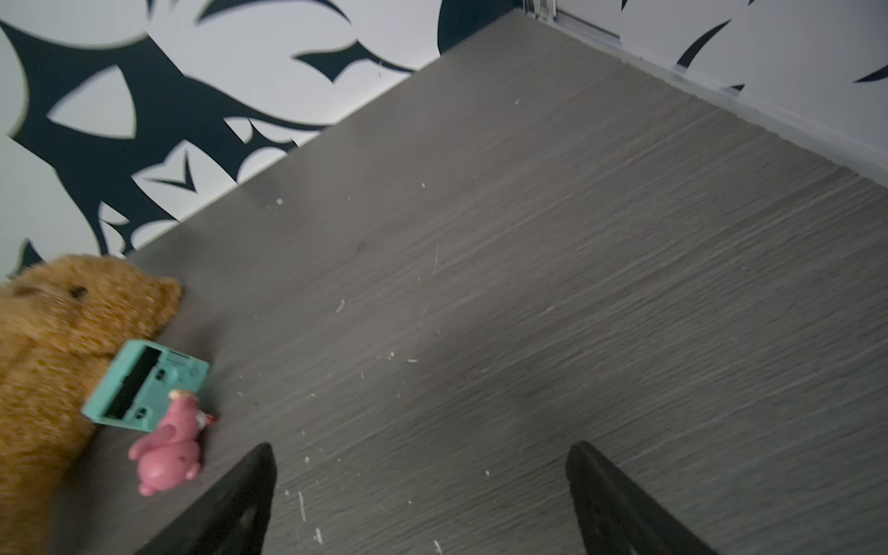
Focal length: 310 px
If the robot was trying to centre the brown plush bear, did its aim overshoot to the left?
No.
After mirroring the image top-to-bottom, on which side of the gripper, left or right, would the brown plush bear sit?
Left.
